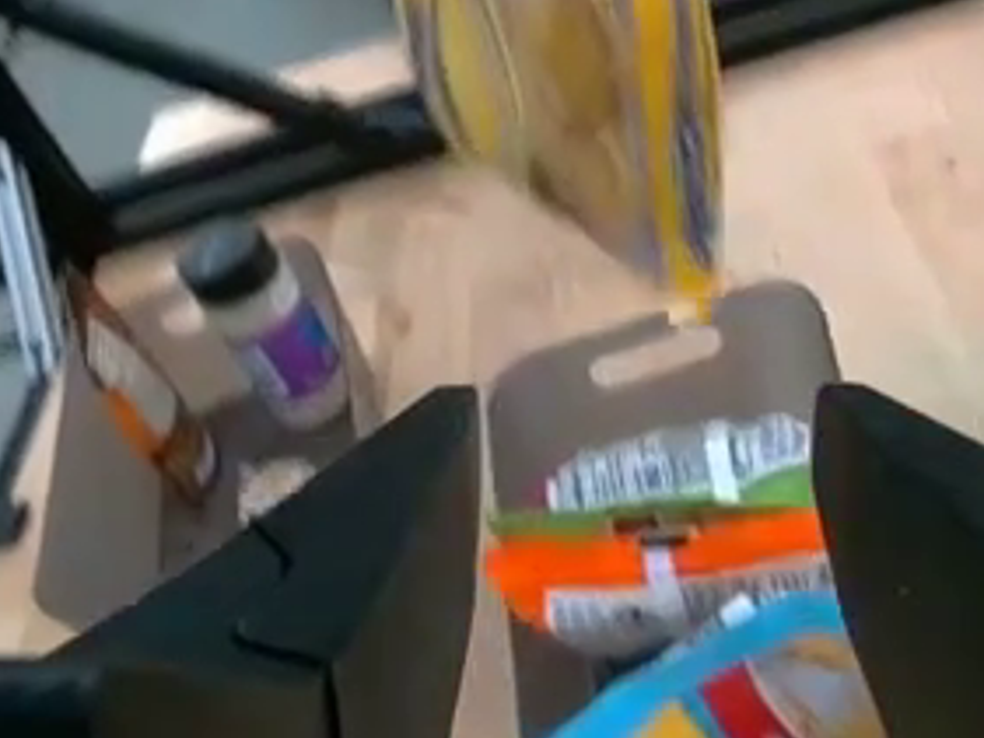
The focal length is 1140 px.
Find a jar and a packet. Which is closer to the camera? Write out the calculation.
Jar: at (285, 337), depth ≈ 55.8 cm
Packet: at (733, 722), depth ≈ 31.0 cm
Compare the depths: 31.0 < 55.8
Closer: packet
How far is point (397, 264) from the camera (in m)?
0.683
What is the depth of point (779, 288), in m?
0.451
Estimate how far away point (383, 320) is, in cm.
65.1
